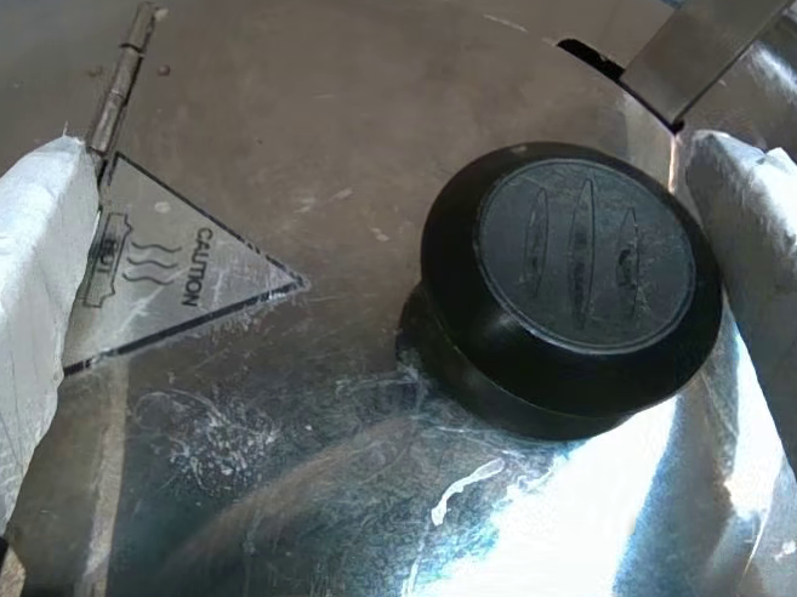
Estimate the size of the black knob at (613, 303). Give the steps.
Physical size ≈ 4.4 cm
Endpoints: (421, 263), (718, 325)
Size in the image = √((718 − 421)² + (325 − 263)²) = 303 px
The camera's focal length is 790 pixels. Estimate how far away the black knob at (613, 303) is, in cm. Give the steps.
Distance = focal length × physical size ÷ size in the image = 790 × 4.4 ÷ 303 = 11.5 cm
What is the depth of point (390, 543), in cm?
11.9
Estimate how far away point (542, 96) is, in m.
0.168
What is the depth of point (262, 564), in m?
0.117
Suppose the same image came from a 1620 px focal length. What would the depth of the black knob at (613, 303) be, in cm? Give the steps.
Distance = focal length × physical size ÷ size in the image = 1620 × 4.4 ÷ 303 = 23.5 cm
